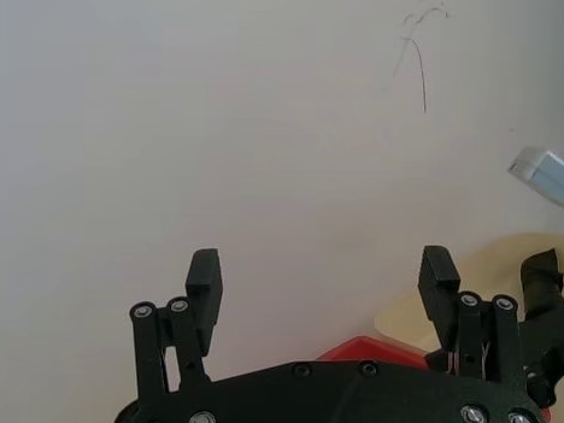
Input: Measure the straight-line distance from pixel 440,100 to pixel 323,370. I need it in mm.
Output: 678 mm
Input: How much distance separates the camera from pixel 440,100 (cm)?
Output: 71.4 cm
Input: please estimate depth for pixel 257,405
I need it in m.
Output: 0.105 m
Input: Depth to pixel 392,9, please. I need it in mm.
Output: 655 mm
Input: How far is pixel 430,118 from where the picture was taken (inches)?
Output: 27.8 in
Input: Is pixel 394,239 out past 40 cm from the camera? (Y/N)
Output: Y
